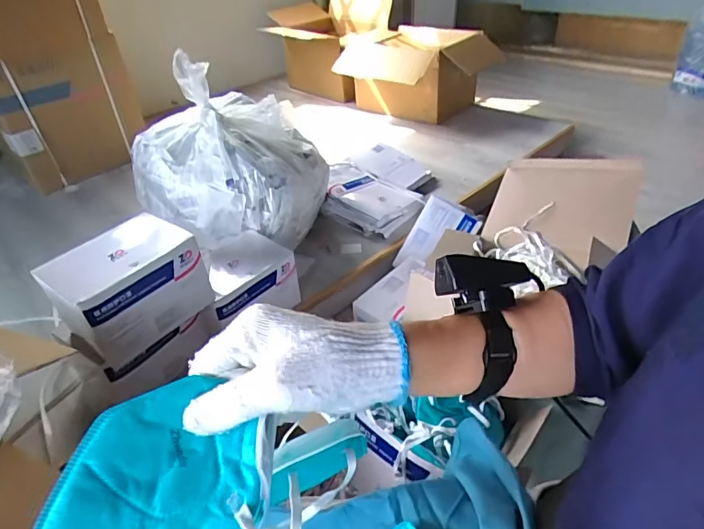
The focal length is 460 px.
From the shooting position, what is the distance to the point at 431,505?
463 millimetres

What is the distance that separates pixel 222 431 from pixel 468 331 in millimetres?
179

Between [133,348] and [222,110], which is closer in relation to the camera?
[133,348]

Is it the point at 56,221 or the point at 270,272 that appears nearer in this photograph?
the point at 270,272

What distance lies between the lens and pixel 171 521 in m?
0.254

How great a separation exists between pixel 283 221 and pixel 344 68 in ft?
3.742

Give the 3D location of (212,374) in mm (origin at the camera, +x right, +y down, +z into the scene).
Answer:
(-91, 72, 301)

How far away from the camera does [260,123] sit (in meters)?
1.241

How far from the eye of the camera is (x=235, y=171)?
1.145 meters

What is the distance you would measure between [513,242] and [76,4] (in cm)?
151.8

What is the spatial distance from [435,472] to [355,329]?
46.3 centimetres

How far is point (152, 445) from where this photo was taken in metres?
0.276

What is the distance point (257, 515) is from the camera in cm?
25.8

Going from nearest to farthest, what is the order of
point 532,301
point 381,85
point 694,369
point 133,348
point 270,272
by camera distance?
1. point 694,369
2. point 532,301
3. point 133,348
4. point 270,272
5. point 381,85

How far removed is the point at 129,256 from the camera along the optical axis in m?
0.899

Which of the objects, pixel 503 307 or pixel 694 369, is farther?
pixel 503 307

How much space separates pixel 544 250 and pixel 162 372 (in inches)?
33.52

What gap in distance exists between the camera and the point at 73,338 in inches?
37.90

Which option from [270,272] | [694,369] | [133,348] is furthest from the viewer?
[270,272]

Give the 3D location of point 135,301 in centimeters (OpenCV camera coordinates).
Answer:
(-40.9, 6.9, 87.1)

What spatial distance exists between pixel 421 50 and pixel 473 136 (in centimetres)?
50.1

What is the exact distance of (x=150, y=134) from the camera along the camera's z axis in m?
1.210

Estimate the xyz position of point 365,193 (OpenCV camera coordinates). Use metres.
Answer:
(0.044, -0.239, 1.546)
